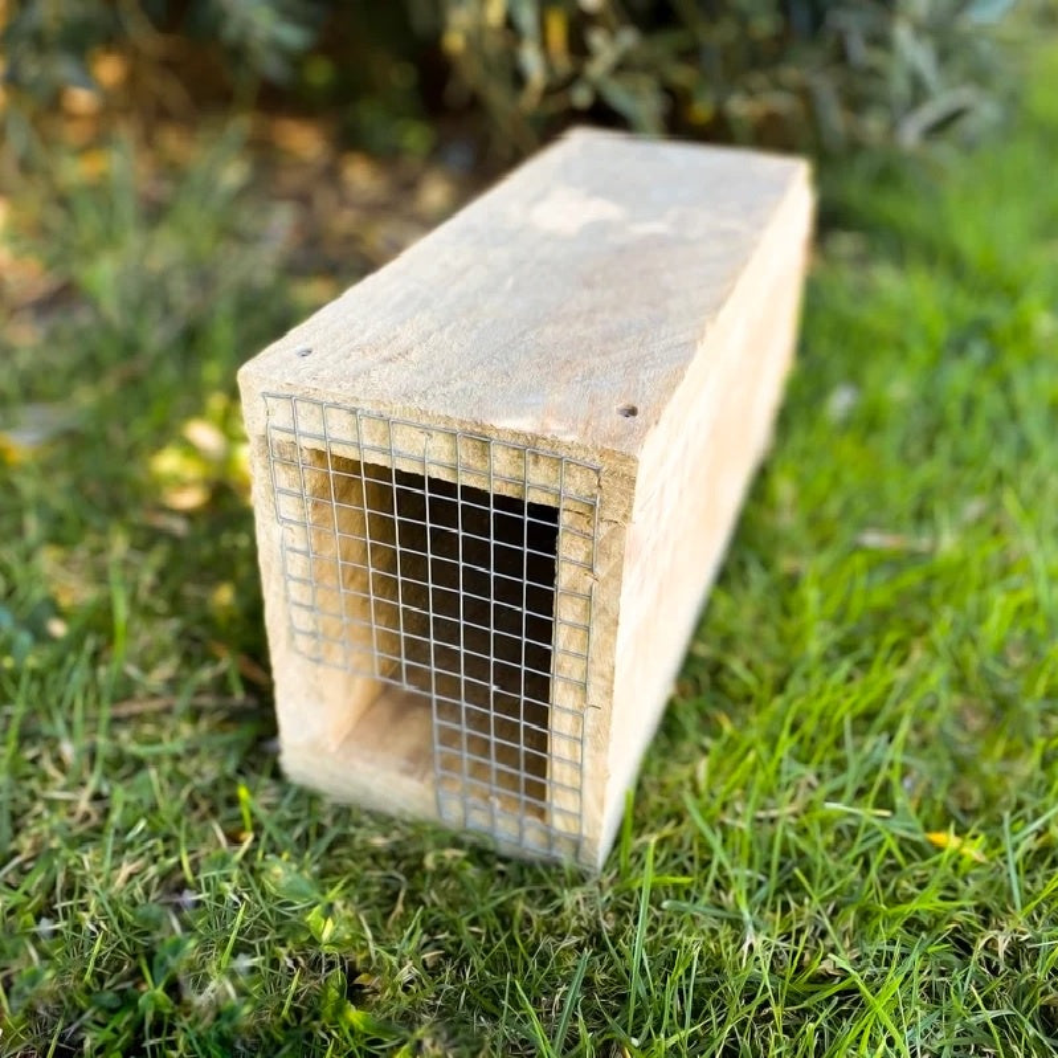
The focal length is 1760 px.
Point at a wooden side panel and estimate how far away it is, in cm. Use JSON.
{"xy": [702, 485], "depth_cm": 82.9}
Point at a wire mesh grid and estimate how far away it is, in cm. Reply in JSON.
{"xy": [448, 597], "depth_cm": 77.3}
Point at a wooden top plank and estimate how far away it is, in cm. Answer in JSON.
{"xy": [548, 293], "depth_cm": 77.2}
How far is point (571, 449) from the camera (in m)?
0.67
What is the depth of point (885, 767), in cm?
80.5
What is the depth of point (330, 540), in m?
0.75
